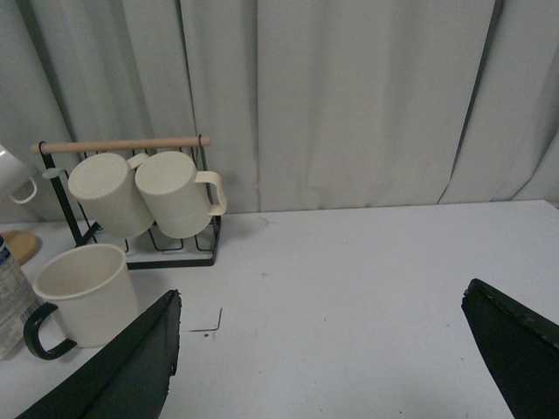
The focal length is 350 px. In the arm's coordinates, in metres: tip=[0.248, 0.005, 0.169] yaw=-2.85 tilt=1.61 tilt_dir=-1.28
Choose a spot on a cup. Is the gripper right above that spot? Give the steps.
Cup: at (169, 182)
Going straight down, the gripper lands: below the picture
Gap right in the picture ~ -0.147 m
Gap up in the picture ~ 0.314 m
Picture right, in the arm's axes = (cos(yaw), sin(yaw)) = (cos(-2.85), sin(-2.85)) = (-0.958, -0.287)
Picture up, in the arm's axes = (-sin(yaw), cos(yaw)) = (0.287, -0.958)
Move = gap right * picture right + gap up * picture up = -0.147 * (-0.958, -0.287) + 0.314 * (0.287, -0.958) = (0.231, -0.259) m
New position = tip + move = (0.248, 0.005) + (0.231, -0.259) = (0.479, -0.254) m
Distance to move = sqrt(0.231**2 + (-0.259)**2) = 0.347 m
Lined up (within 0.02 m)? 0.347 >= 0.02, so no
